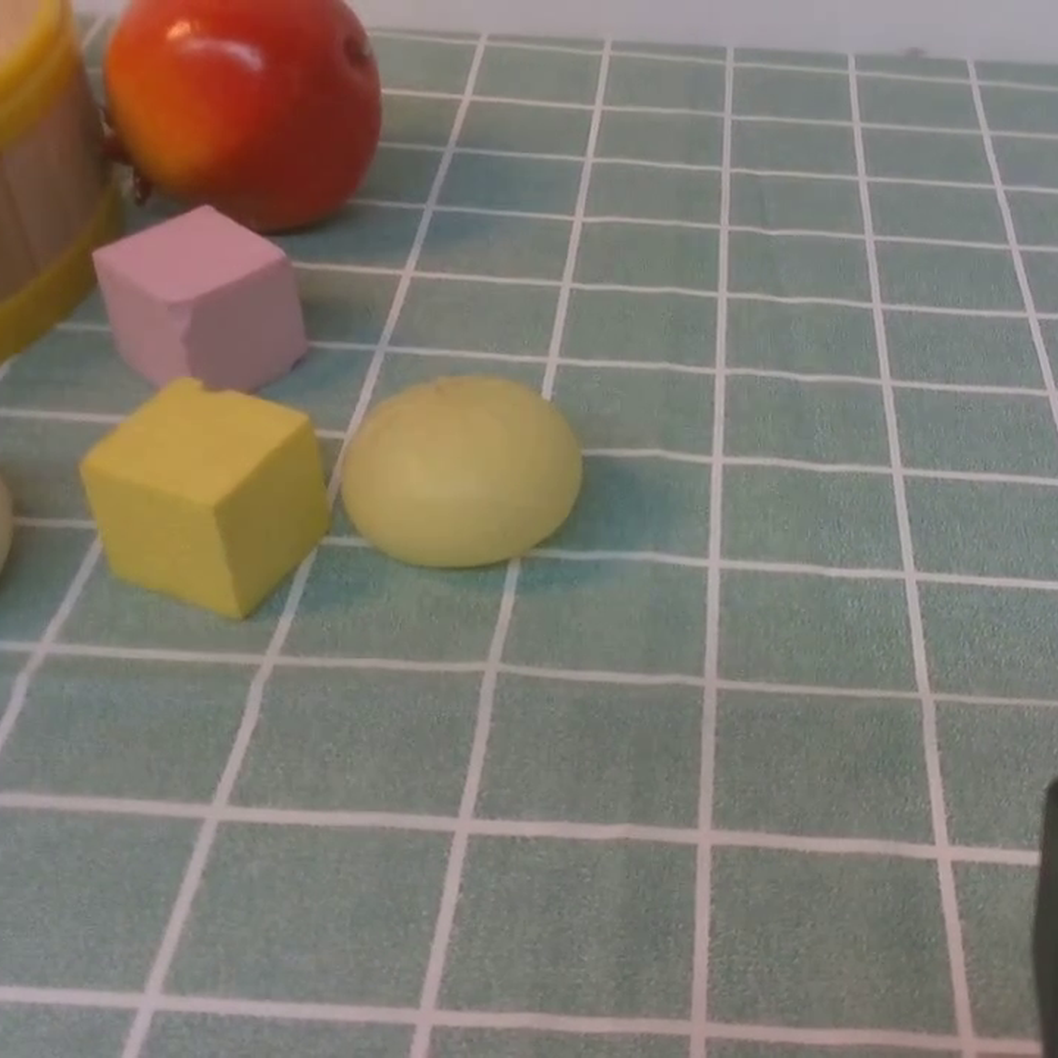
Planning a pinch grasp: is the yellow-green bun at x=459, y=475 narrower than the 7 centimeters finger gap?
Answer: Yes.
